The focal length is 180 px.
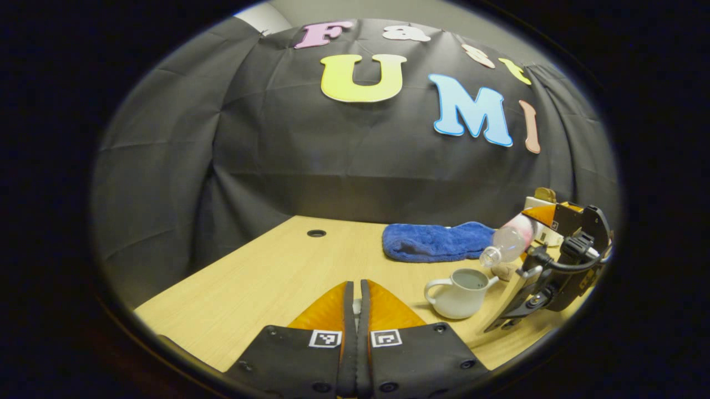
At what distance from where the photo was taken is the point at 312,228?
0.56m

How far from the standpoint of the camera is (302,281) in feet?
0.89

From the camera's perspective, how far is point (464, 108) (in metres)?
0.50

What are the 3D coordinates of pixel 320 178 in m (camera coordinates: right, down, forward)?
(-0.122, -0.103, 0.612)

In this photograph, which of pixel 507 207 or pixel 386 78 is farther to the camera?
pixel 507 207

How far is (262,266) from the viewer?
0.29 m

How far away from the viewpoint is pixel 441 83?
491 mm

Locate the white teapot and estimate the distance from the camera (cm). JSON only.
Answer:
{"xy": [460, 293], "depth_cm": 17.5}

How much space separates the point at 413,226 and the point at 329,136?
0.44 m

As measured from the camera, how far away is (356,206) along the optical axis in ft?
2.09

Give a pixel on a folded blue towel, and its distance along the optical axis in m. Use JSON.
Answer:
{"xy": [438, 241], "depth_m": 0.401}

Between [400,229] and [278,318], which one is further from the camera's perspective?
[400,229]

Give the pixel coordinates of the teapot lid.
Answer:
(356, 305)

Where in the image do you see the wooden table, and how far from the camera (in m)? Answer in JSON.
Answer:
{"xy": [266, 277], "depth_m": 0.264}

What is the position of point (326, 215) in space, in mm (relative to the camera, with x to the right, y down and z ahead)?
(-108, 50, 664)

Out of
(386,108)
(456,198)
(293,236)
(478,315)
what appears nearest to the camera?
(478,315)

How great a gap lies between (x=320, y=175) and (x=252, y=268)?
423mm

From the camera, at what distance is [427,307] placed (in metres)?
0.22

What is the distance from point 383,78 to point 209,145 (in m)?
0.78

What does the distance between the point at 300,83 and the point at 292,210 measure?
593 mm

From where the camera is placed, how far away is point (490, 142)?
0.52m

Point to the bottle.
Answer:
(507, 241)
